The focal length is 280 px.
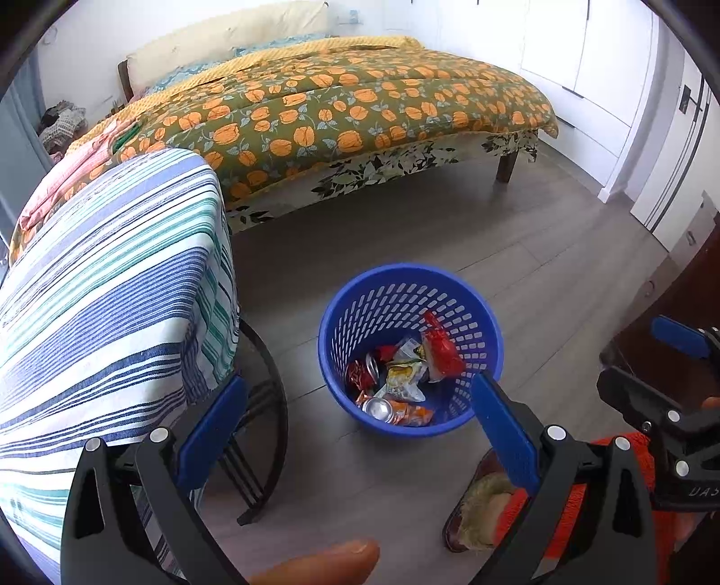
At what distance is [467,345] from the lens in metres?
0.43

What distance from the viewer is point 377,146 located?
1.642 feet

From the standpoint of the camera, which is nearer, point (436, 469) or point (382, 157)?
point (436, 469)

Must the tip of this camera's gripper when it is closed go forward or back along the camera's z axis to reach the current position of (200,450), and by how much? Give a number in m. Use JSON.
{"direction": "back", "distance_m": 0.064}

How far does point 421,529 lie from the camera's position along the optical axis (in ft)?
1.33

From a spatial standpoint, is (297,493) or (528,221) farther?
(528,221)

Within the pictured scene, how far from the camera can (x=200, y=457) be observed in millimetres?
65

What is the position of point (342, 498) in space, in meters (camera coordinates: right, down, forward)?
(-0.033, 0.396, 0.451)

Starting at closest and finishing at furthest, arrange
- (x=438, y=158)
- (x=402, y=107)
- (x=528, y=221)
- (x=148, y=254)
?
(x=148, y=254) → (x=402, y=107) → (x=438, y=158) → (x=528, y=221)

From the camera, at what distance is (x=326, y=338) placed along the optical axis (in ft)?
1.20

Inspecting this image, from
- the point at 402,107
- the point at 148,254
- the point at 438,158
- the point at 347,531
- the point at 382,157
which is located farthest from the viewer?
the point at 438,158

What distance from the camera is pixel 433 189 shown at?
95.5cm

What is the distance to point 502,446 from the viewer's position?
76 millimetres

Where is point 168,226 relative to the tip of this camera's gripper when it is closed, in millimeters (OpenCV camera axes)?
(-158, -97, 52)

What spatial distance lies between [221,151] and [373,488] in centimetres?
70.8

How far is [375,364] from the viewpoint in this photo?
1.688ft

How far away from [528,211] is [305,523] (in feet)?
4.03

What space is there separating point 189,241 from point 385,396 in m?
0.42

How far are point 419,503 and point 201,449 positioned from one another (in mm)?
547

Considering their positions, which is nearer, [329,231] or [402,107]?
[402,107]

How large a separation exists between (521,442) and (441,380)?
460 mm

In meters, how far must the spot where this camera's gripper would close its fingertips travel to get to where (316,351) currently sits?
0.51

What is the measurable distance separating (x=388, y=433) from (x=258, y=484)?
37.4cm

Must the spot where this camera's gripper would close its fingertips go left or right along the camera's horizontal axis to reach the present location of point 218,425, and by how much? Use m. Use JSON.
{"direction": "left", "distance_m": 0.049}

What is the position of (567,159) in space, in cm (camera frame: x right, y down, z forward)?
(125.0, -84.9, 112.9)

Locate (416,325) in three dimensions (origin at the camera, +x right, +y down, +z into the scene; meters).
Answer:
(0.110, 0.046, 0.523)

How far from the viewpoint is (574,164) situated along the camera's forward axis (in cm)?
109.9
